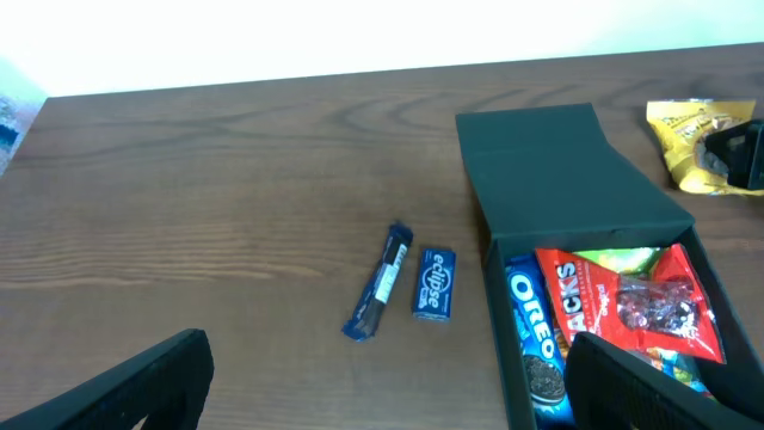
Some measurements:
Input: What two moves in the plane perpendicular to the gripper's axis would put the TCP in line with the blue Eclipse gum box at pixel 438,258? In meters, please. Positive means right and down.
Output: 0.062, 0.168
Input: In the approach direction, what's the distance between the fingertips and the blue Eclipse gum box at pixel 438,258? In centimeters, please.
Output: 30.7
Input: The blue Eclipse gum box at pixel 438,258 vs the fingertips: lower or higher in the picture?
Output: higher
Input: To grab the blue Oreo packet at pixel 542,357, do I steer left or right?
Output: right
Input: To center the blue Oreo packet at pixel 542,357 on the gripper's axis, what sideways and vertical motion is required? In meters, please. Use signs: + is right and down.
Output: 0.150, 0.210
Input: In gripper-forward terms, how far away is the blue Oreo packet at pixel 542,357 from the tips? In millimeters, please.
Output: 198
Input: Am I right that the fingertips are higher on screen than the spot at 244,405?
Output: yes
